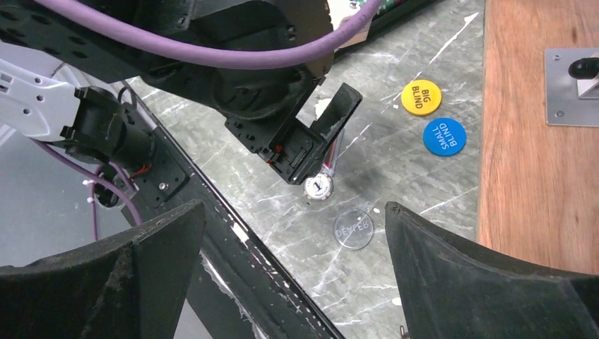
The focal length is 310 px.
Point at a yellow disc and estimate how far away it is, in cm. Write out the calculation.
Position in the image: (421, 94)
Edge pixels: (401, 97), (441, 97)
Span in pixels = 441 − 401 = 40 px
Physical span ≈ 5.0 cm
Depth = focal length × physical span ÷ span in pixels = 310 × 5.0 ÷ 40 = 38.8 cm
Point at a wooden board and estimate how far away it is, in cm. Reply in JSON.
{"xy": [540, 158], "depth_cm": 34.1}
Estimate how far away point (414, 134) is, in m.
0.397
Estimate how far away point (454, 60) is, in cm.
41.0
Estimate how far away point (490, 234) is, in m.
0.334
